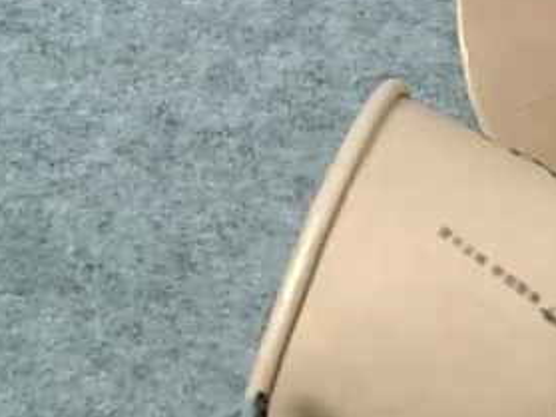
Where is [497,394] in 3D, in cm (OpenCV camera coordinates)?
(3.0, 2.5, 12.0)

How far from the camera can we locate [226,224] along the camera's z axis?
0.207 m

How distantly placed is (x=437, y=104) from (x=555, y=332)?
0.359 ft

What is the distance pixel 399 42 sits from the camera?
0.233m

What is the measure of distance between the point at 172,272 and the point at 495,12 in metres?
0.095

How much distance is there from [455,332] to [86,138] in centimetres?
13.0

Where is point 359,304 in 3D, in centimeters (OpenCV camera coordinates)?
(1.1, 1.3, 12.4)

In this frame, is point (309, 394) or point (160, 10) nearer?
point (309, 394)

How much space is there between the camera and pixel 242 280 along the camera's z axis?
0.199 meters

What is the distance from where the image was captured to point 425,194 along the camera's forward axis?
0.416 feet

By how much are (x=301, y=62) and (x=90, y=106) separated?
5.4 cm

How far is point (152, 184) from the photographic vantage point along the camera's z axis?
0.216 meters

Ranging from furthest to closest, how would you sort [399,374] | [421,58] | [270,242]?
[421,58] → [270,242] → [399,374]

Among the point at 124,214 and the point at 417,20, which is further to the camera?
the point at 417,20

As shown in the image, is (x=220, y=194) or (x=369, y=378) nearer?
(x=369, y=378)

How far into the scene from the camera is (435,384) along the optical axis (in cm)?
12.2

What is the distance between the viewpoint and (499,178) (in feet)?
0.430

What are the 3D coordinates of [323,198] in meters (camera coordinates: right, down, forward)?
(0.006, -0.001, 0.126)

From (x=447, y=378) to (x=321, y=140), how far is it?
105mm

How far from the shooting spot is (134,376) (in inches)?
7.42

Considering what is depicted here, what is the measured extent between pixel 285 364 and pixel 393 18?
136mm

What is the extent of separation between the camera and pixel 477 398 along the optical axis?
121 millimetres

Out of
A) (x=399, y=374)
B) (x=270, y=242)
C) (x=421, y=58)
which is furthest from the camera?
(x=421, y=58)
